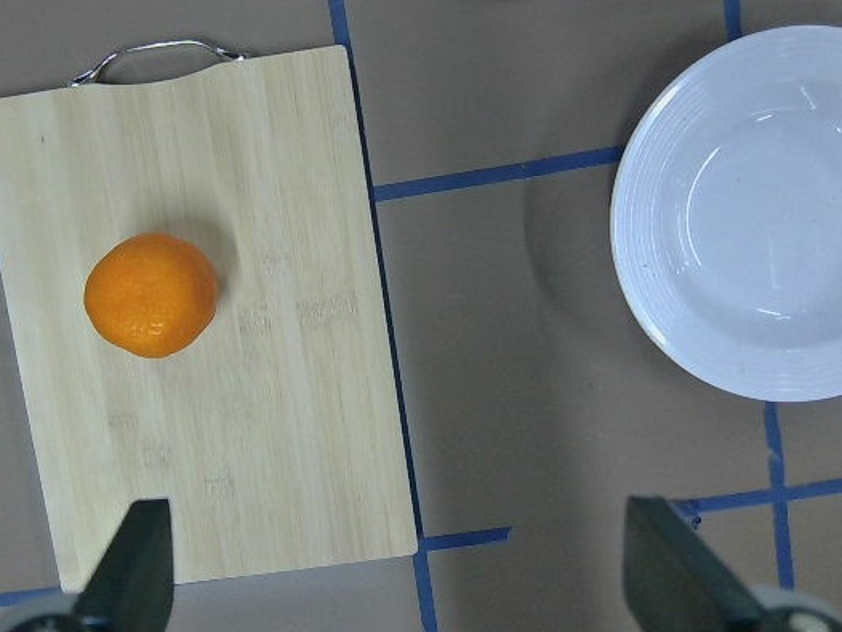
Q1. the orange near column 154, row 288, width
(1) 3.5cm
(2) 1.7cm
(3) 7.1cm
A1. (3)

